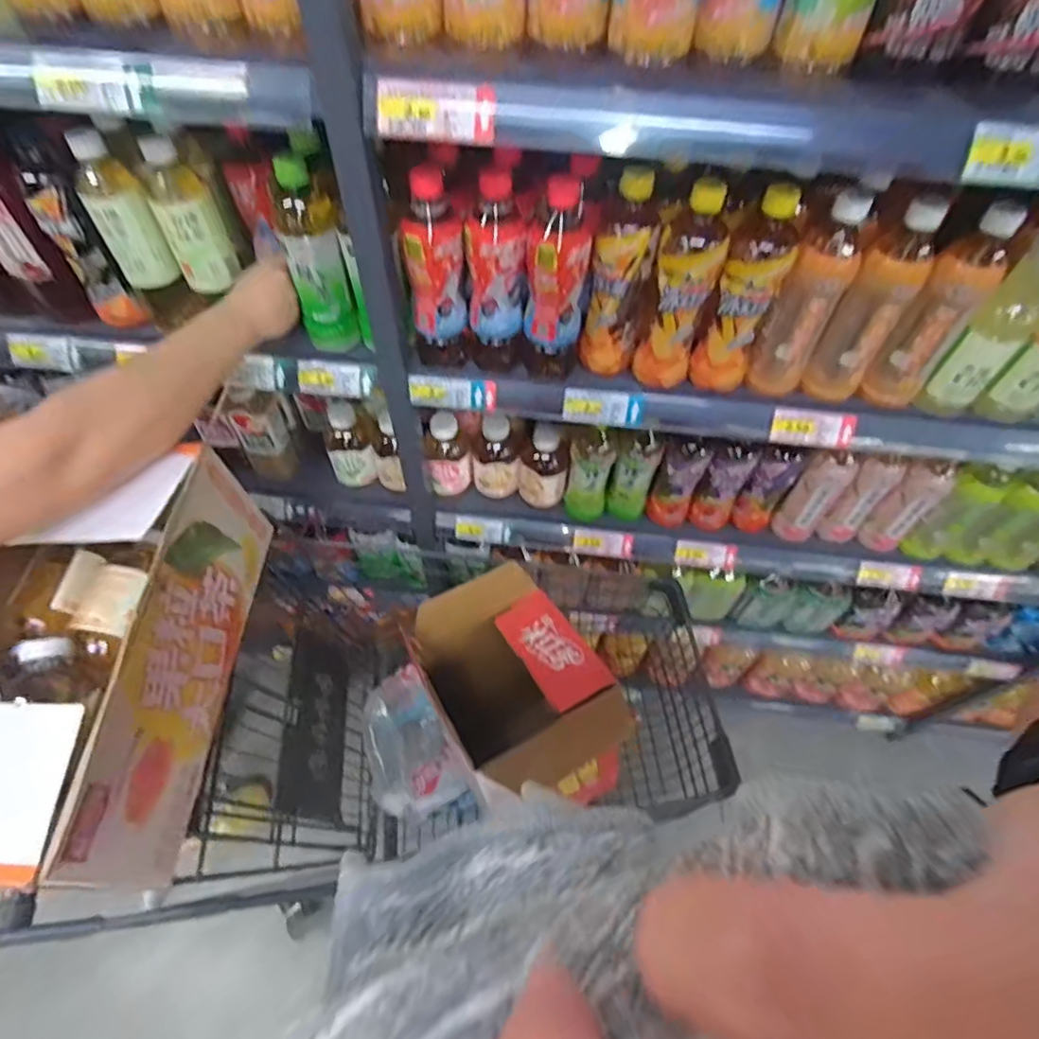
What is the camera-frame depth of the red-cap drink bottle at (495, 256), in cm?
62.5
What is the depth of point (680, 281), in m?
0.577
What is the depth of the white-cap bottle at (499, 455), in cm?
89.5
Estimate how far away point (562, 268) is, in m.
0.573
